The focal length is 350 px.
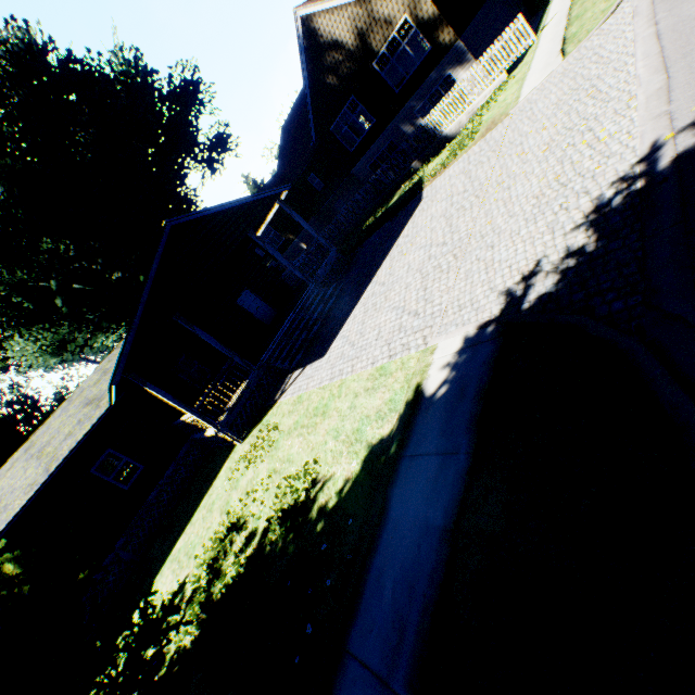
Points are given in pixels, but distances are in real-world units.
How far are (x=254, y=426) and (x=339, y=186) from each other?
1041 inches

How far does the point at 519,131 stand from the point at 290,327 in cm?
1018

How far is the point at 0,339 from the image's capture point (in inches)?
892

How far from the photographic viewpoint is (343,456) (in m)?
6.33

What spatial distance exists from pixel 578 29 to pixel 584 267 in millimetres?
11845

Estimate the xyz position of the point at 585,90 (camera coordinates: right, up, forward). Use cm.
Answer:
(527, 568, 768)

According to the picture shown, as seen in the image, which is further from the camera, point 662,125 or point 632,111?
point 632,111

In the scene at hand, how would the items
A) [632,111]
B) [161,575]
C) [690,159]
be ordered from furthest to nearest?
1. [161,575]
2. [632,111]
3. [690,159]

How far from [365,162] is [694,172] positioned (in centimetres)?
2423

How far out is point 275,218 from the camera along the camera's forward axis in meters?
33.3

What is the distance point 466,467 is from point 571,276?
2.82 m

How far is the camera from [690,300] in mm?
3145

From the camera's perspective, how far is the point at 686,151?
4281mm

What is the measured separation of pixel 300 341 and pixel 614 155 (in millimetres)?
10430

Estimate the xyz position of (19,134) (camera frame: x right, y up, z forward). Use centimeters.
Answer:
(-2161, 1404, 2286)

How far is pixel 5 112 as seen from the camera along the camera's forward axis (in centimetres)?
2181

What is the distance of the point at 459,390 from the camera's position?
4746 mm

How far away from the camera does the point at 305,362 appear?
40.9 ft

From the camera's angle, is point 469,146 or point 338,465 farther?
point 469,146

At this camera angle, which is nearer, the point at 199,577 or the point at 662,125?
the point at 662,125

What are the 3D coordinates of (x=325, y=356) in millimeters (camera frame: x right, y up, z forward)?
(-705, -292, 11000)

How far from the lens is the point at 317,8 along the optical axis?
19000 millimetres

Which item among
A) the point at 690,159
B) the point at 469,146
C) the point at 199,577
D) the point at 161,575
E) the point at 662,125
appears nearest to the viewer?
the point at 690,159
